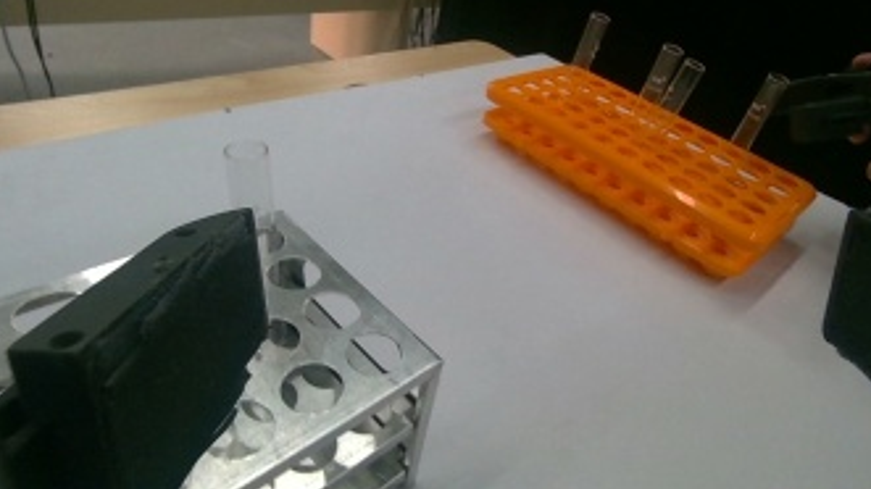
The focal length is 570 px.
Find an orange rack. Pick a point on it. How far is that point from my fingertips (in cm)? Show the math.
Where the fingertips would meet: pixel (534, 228), depth ≈ 11.2 cm
Orange rack: pixel (714, 201), depth ≈ 38.2 cm
Forward = object depth - fingertip depth = 38.2 - 11.2 = 27.0 cm
Right of the fingertips ≈ 14.4 cm
Down from the fingertips ≈ -1.4 cm
Total distance = sqrt(forward^2 + right^2 + down^2) = sqrt(27.0^2 + 14.4^2 + (-1.4)^2) = 30.6 cm
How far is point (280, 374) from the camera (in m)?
0.173
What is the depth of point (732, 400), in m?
0.302
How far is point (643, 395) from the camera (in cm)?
29.3
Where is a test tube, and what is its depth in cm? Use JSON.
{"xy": [777, 80], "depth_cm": 40.0}
